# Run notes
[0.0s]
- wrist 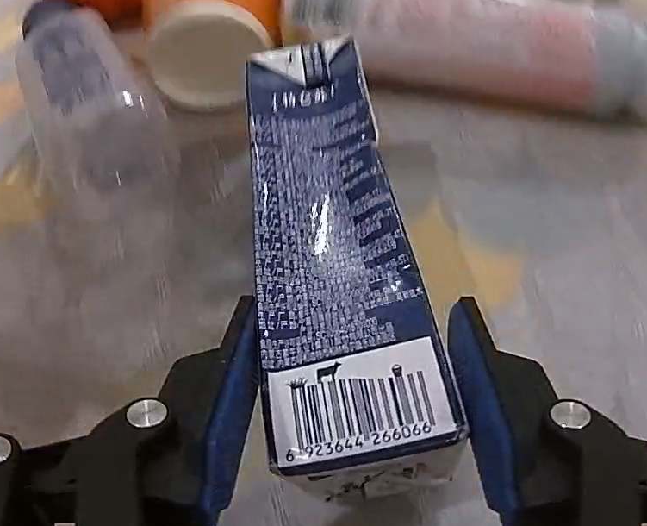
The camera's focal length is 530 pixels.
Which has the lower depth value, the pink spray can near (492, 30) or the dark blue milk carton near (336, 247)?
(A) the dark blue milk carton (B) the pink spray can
(A)
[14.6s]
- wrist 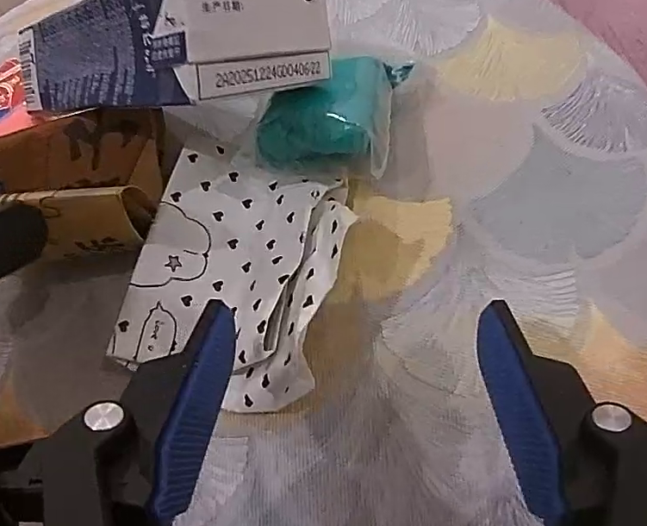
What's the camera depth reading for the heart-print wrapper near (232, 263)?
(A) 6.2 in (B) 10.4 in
(A)
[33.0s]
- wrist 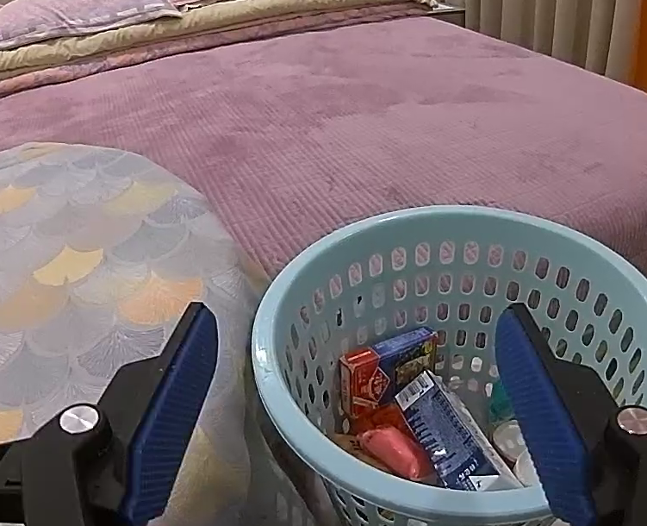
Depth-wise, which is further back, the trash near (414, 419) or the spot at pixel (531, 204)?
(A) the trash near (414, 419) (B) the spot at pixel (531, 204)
(B)
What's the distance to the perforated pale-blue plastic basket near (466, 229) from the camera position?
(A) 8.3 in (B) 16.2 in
(B)
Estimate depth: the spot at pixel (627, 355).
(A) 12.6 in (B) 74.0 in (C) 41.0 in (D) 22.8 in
(A)
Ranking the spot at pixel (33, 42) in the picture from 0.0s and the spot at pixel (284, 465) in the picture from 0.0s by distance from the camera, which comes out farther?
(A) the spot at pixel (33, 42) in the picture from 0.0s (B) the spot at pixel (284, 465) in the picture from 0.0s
(A)
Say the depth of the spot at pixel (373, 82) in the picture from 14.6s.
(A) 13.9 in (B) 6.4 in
(B)
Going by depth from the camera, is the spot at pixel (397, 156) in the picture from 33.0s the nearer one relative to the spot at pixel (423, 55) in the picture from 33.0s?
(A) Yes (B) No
(A)
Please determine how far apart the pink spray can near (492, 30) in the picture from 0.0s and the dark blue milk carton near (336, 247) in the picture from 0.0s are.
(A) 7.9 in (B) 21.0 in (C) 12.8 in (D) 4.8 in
(D)
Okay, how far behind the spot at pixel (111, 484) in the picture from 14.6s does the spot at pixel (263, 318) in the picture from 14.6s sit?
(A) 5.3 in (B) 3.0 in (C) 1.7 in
(B)
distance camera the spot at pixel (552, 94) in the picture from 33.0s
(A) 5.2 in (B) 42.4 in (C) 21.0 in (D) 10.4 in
(B)
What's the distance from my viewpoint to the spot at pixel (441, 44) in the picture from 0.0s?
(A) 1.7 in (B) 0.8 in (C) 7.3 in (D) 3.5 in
(C)
